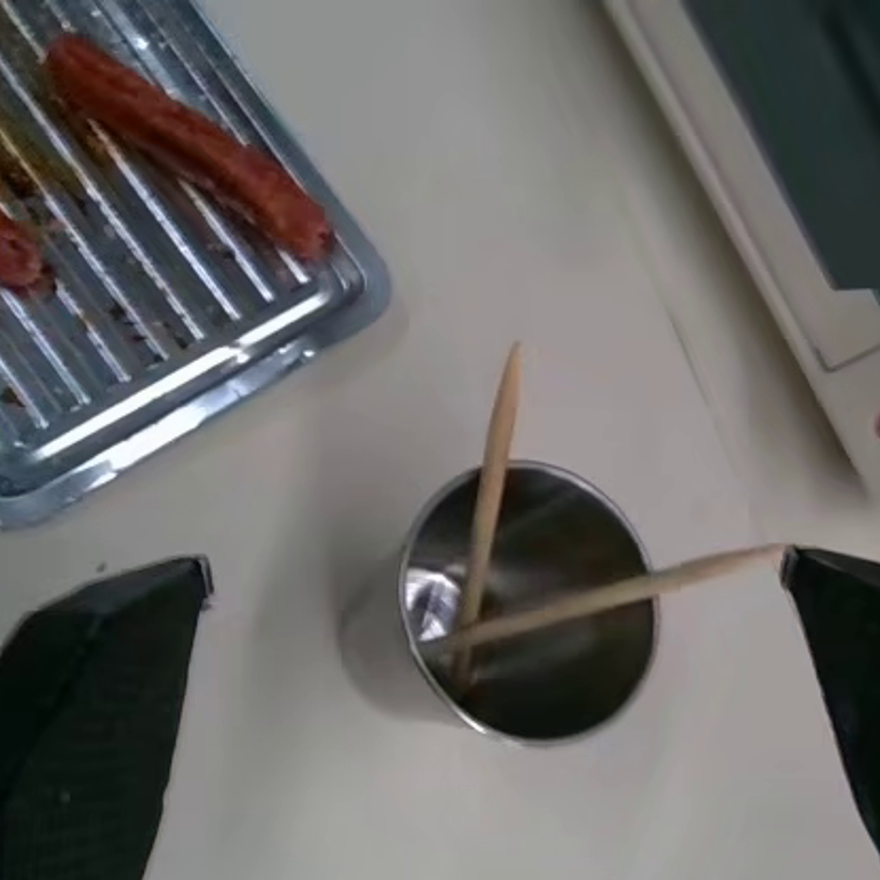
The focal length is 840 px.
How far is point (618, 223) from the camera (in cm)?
35.2
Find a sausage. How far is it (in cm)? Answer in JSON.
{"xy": [92, 83], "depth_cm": 25.5}
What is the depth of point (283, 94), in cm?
29.7
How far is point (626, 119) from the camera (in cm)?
36.3
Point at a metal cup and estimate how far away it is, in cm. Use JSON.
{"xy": [577, 546], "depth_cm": 22.3}
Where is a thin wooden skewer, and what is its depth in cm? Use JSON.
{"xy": [507, 397], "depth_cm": 20.8}
